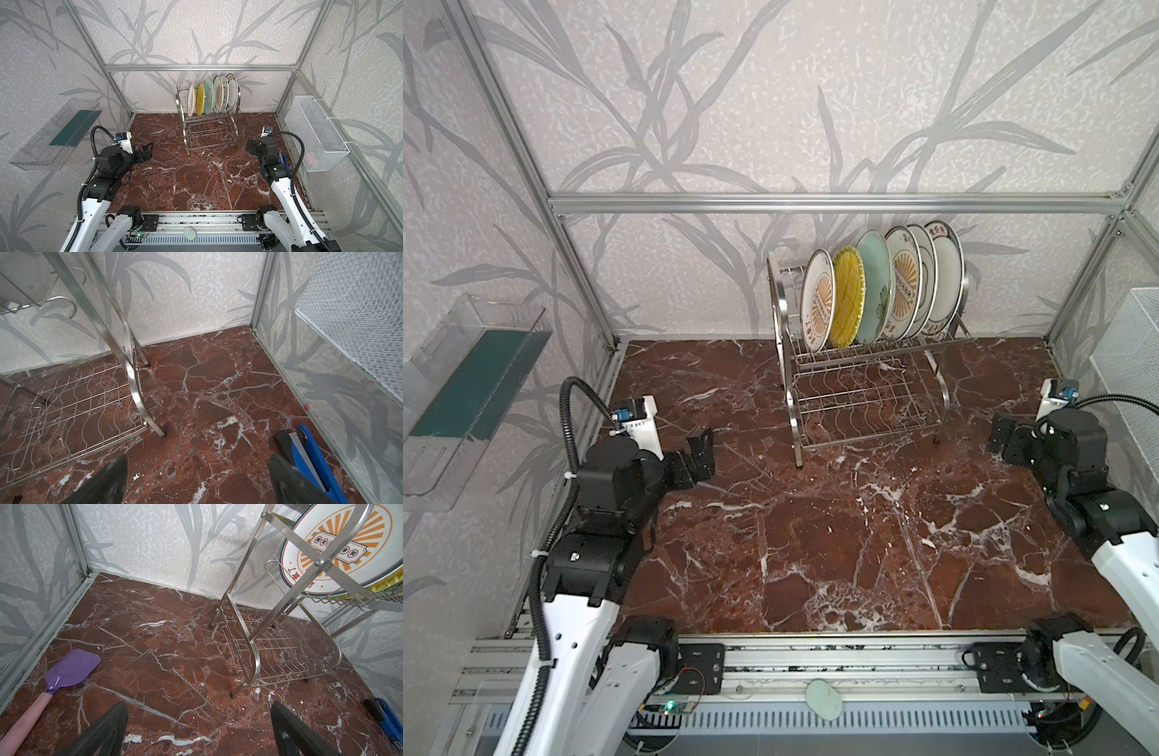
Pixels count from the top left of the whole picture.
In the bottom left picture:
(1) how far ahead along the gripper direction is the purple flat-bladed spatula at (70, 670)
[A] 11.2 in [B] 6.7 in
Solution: [B] 6.7 in
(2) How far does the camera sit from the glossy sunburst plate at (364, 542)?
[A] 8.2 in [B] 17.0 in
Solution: [A] 8.2 in
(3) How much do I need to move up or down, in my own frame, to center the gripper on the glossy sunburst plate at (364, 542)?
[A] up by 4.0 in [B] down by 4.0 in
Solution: [A] up by 4.0 in
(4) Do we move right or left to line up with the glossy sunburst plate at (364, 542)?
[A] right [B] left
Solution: [A] right
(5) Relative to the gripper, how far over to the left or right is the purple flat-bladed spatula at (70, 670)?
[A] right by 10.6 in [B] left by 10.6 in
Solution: [B] left by 10.6 in
